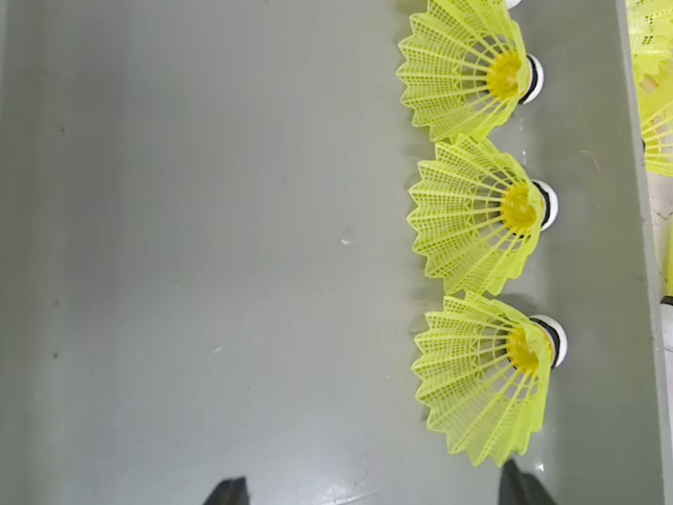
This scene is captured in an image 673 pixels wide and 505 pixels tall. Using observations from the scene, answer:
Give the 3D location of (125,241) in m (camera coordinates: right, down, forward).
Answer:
(-0.071, -0.004, 0.191)

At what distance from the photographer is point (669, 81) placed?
12.33 inches

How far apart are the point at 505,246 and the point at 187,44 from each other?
0.549 ft

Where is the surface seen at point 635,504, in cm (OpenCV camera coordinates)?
(13.4, 10.5, 24.1)

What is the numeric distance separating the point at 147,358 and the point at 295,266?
62mm

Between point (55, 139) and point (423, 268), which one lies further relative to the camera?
point (423, 268)

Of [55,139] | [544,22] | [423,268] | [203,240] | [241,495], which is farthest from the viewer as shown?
[544,22]

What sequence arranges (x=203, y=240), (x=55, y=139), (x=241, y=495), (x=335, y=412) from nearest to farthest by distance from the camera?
(x=241, y=495), (x=55, y=139), (x=203, y=240), (x=335, y=412)

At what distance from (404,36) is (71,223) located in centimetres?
16.3

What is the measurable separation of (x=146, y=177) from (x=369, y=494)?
5.80 inches

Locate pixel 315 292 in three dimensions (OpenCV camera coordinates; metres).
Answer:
(-0.008, 0.015, 0.223)

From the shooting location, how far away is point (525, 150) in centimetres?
28.2

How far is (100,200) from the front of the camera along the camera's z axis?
0.187 metres

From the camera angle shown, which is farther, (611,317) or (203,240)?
(611,317)

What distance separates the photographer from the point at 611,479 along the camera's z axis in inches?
9.87

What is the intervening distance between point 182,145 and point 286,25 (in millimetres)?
66

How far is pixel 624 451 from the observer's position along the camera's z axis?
0.808 ft

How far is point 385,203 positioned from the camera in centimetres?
24.1

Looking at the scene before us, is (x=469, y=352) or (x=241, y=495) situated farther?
(x=469, y=352)

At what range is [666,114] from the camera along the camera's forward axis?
308 mm

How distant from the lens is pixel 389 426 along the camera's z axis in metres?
0.237

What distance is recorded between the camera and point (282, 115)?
0.219 m
